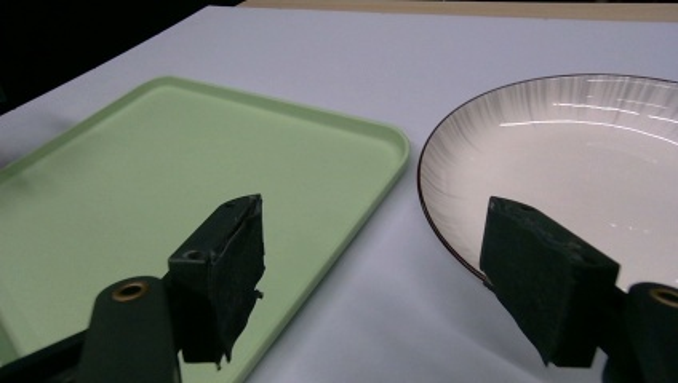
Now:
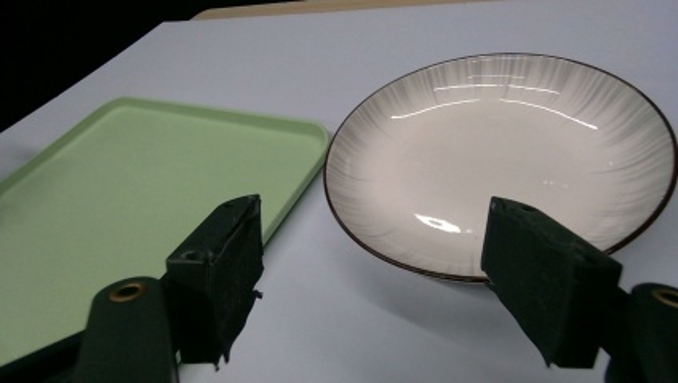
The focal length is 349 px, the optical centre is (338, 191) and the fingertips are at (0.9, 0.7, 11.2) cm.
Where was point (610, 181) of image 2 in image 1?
out of view
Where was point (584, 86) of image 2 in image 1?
out of view
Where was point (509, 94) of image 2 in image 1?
[620, 120]
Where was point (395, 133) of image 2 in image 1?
[485, 148]
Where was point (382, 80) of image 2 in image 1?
[473, 91]
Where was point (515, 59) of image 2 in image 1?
[634, 83]
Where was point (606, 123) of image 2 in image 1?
out of view
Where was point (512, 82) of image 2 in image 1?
[626, 107]
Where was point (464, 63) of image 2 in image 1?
[570, 80]
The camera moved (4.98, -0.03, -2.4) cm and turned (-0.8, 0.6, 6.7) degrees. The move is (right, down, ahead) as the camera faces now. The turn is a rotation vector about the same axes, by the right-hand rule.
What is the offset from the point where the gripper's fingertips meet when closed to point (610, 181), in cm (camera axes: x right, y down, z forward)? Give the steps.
Match in image 1: out of view, so can't triangulate
Estimated depth ≈ 18.4 cm
Right of the camera ≈ 14.5 cm
Down from the camera ≈ -0.5 cm
From the fingertips = (right, down, depth) - fingertips = (14.5, -0.5, 18.4) - (0.9, 0.7, 11.2) = (13.6, -1.2, 7.2) cm
Between the fingers? no
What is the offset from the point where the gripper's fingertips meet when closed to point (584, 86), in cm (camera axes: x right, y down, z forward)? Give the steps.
Match in image 1: out of view, so can't triangulate
Estimated depth ≈ 21.4 cm
Right of the camera ≈ 15.3 cm
Down from the camera ≈ -6.5 cm
From the fingertips = (right, down, depth) - fingertips = (15.3, -6.5, 21.4) - (0.9, 0.7, 11.2) = (14.4, -7.2, 10.2) cm
Between the fingers? no
